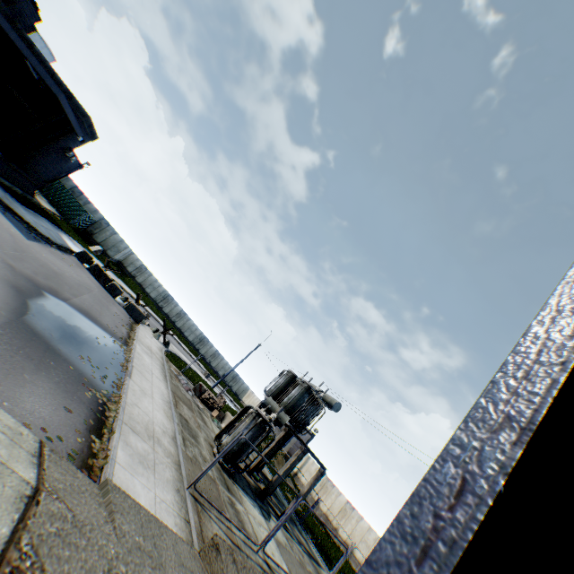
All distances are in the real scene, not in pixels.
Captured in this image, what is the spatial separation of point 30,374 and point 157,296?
167 feet

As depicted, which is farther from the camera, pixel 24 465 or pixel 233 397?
pixel 233 397

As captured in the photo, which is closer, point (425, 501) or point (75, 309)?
point (425, 501)

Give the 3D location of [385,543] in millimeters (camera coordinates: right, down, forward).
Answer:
(342, 895, 1000)

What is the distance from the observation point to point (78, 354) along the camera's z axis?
31.6ft

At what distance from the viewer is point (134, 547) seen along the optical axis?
442 cm

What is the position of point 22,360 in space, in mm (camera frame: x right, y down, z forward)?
(-6194, 1735, 6730)

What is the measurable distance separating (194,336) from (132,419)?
1981 inches

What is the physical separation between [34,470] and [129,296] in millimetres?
32863

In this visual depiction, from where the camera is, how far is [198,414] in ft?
58.0

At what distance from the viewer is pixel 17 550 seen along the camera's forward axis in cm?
294

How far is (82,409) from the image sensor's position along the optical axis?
7.39 meters

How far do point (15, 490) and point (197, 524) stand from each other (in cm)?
592

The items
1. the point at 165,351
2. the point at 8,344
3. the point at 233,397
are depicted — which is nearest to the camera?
the point at 8,344

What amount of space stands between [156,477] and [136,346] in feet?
35.1

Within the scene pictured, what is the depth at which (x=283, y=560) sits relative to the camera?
37.9 feet

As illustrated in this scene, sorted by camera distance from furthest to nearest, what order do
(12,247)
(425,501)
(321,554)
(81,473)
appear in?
(321,554), (12,247), (81,473), (425,501)

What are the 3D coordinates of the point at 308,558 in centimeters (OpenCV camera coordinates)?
(110, 1421, 1503)

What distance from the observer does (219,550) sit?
655cm

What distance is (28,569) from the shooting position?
2.89 metres

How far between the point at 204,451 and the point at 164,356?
37.0 ft

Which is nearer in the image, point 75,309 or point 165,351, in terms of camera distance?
point 75,309

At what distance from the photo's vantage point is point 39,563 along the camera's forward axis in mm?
3023
